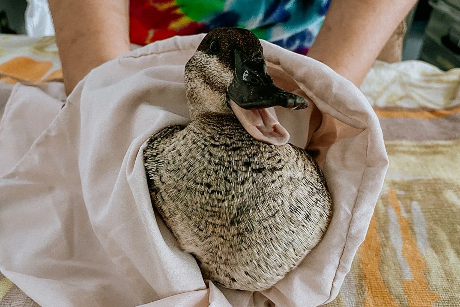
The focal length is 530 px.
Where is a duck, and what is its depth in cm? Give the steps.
Location: (237, 170)
Edge pixels: (213, 30), (257, 289)
Span in pixels = √((257 − 213)² + (289 − 30)²) = 263 px
Actual span ≈ 23.0 cm
Depth = focal length × actual span / span in pixels = 530 × 23.0 / 263 = 46.3 cm
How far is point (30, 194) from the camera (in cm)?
60.8
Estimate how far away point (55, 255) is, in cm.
55.7
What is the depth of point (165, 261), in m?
0.463
